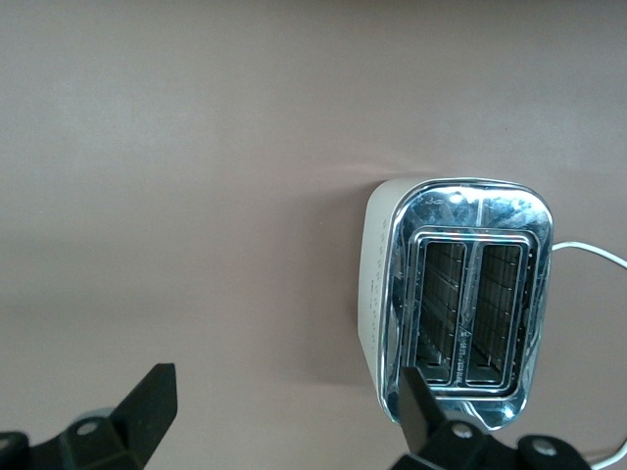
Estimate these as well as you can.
Point column 120, row 64 sits 0.48 meters from the camera.
The camera is separated from point column 270, row 196 by 0.51 meters.
Measured from the camera, point column 124, row 257 sits behind point column 476, row 396 by 0.15 meters.
The depth of point column 536, row 183 is 0.52 meters.
Looking through the camera, point column 536, row 206 is about 0.34 meters away.
The estimated depth of point column 470, row 173 from the camera is 0.51 meters.
distance from point column 124, row 257 to point column 120, row 64 is roughly 0.25 meters
The vector from point column 536, row 206 to point column 270, row 196 has a length of 0.31 meters.
